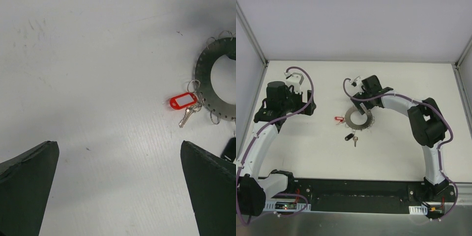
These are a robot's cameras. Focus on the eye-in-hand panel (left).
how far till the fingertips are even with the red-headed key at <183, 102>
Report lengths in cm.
15.4
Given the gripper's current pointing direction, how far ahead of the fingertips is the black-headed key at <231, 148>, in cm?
9.8
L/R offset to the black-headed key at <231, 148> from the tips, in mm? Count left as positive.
-175
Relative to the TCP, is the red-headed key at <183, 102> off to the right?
Yes
